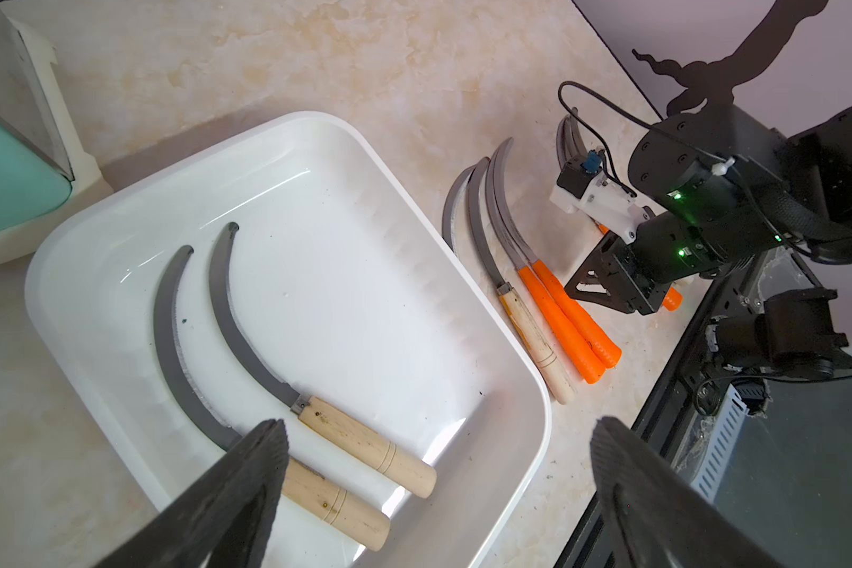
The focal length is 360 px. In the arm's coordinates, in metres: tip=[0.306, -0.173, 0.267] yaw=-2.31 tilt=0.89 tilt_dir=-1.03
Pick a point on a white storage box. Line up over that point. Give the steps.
White storage box: pixel (308, 119)
Spot straight below the gripper: (341, 401)
Error right in the picture ≈ -0.056 m
Error up in the picture ≈ 0.217 m
Picture right, in the arm's axes = (cos(yaw), sin(yaw)) = (cos(-2.31), sin(-2.31)) = (-0.674, -0.739)
Picture up, in the arm's axes = (-sin(yaw), cos(yaw)) = (0.739, -0.674)
Move = error right × picture right + error up × picture up = -0.056 × (-0.674, -0.739) + 0.217 × (0.739, -0.674) = (0.198, -0.105) m
Goal = tip + move = (0.306, -0.173) + (0.198, -0.105) = (0.504, -0.278) m
Distance to move = √(0.198² + (-0.105)²) = 0.224 m
Already lined up (within 0.02 m)? 0.224 ≥ 0.02, so no
